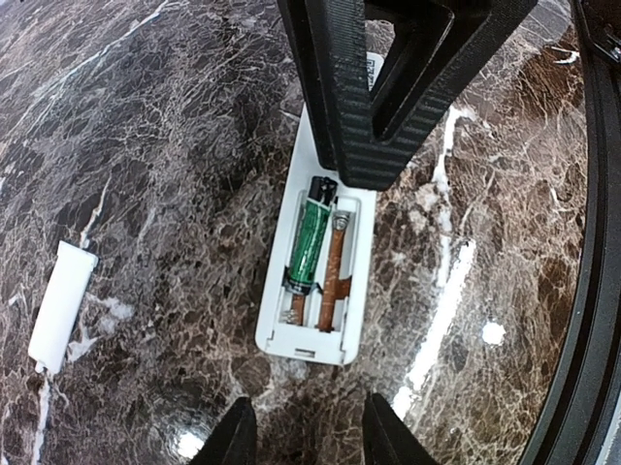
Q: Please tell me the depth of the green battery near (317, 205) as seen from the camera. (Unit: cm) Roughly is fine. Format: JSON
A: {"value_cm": 12}
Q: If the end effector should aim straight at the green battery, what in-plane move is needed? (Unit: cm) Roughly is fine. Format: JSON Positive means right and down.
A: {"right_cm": 0, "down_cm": -5}
